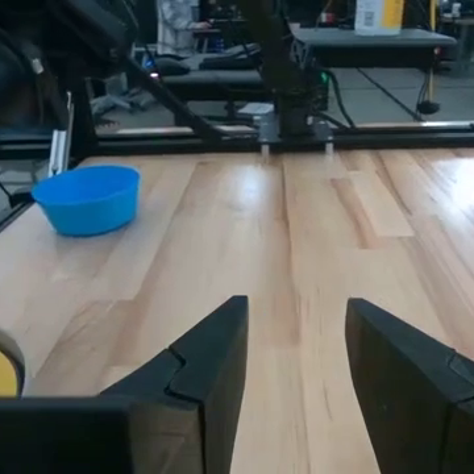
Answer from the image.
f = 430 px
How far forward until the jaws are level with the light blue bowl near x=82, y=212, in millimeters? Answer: 344 mm
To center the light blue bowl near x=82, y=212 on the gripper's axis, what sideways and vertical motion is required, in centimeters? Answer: left by 20.8 cm and down by 7.9 cm
